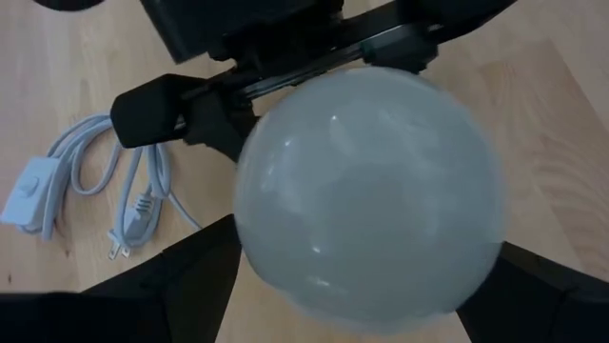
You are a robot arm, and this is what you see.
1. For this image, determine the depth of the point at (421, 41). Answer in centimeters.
~12.2 centimeters
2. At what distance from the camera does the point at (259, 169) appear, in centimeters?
~7.5 centimeters
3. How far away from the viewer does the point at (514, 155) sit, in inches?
~7.3 inches
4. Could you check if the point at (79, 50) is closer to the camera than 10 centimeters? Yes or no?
No
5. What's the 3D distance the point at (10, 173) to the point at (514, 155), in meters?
~0.434 meters
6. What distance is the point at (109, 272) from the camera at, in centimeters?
~25.0 centimeters
